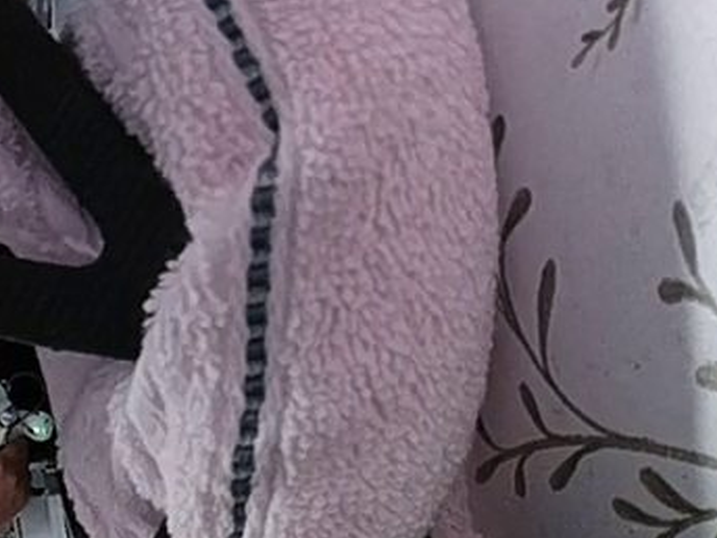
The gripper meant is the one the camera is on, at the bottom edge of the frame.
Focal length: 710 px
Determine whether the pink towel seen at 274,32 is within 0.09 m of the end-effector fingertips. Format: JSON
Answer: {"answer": true}
